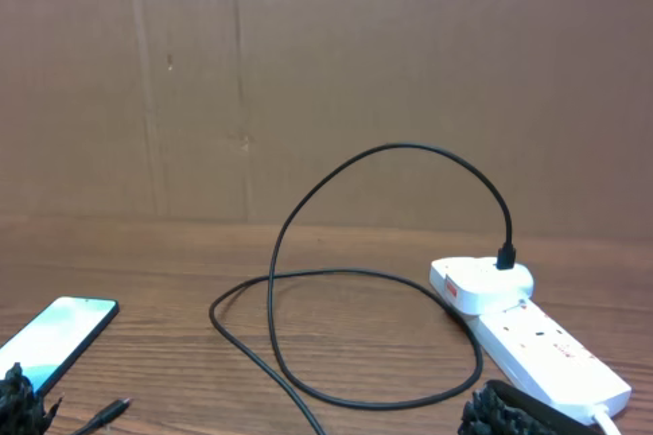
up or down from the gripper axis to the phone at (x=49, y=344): down
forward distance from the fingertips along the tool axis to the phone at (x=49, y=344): 25.1 centimetres
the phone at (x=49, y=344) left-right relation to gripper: left
